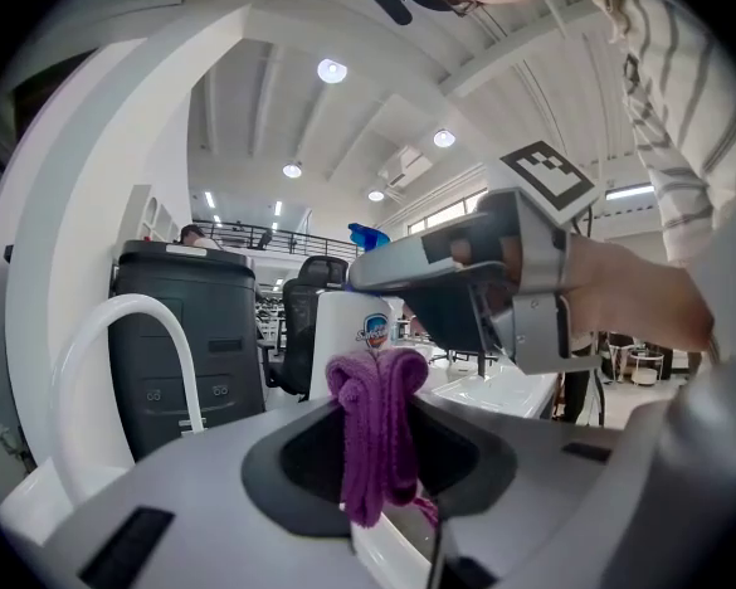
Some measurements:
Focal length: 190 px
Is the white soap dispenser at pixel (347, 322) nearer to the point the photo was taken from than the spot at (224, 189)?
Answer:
yes
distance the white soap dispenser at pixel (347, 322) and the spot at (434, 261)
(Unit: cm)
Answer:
7 centimeters
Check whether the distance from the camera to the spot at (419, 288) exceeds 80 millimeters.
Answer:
yes
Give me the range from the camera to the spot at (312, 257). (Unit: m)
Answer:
1.02 meters
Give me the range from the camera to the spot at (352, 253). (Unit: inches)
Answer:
259 inches
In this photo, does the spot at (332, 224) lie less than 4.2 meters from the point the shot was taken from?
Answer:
no
